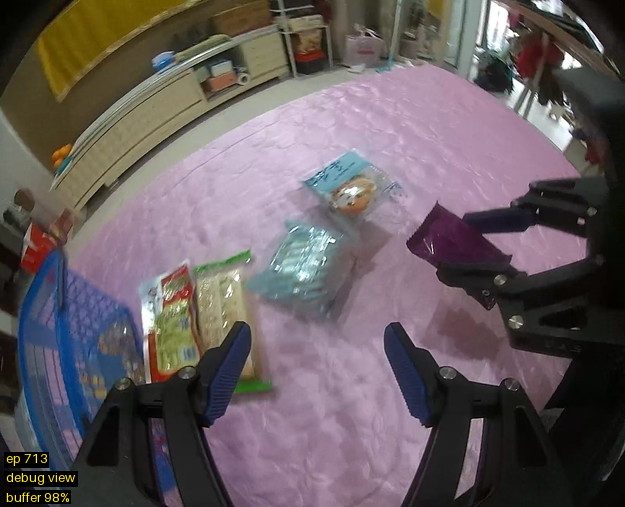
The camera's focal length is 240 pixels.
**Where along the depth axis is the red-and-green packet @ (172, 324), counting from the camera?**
about 21.2 cm

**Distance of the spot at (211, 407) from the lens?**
about 6.3 cm

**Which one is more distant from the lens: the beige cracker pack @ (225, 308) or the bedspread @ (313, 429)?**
the beige cracker pack

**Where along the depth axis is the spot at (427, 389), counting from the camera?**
about 6.6 cm

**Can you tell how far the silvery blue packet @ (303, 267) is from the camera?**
about 19.0 cm

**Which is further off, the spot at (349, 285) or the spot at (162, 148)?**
the spot at (162, 148)

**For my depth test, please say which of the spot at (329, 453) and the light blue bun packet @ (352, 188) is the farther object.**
the light blue bun packet @ (352, 188)

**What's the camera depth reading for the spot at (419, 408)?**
about 6.5 cm

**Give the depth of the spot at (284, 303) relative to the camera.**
about 21.6 cm

